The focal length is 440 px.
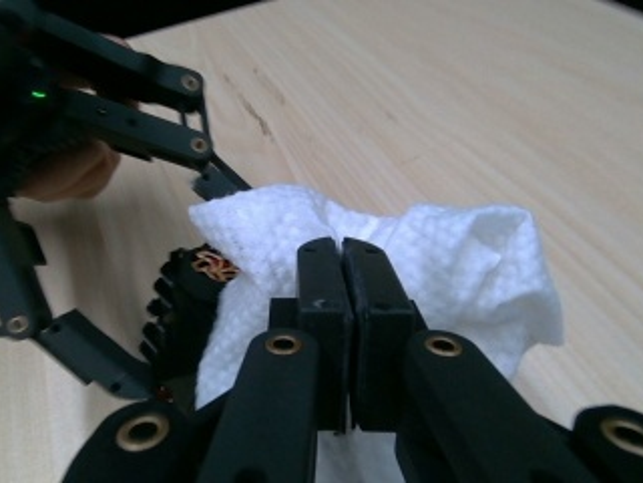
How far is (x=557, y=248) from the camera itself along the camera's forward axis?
0.226 meters

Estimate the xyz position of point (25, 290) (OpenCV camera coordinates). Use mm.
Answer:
(-93, 15, 130)

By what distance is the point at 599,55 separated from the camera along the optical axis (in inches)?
13.55

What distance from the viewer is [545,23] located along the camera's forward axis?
0.381 m

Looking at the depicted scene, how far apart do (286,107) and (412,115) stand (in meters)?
0.089

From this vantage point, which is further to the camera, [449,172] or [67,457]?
[449,172]

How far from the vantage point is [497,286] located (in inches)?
3.83

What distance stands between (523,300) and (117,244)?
0.208 metres

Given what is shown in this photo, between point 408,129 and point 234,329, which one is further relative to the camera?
point 408,129

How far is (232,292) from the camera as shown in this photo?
11.1 centimetres

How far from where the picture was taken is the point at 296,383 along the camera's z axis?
0.060 metres

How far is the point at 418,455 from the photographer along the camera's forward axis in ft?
0.220

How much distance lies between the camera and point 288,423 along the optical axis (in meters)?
0.052

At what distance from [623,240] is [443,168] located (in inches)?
3.86

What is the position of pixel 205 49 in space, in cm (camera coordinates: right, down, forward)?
(-10.1, -16.8, 37.4)

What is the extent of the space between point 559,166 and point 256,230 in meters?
0.231

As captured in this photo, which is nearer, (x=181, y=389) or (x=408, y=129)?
(x=181, y=389)
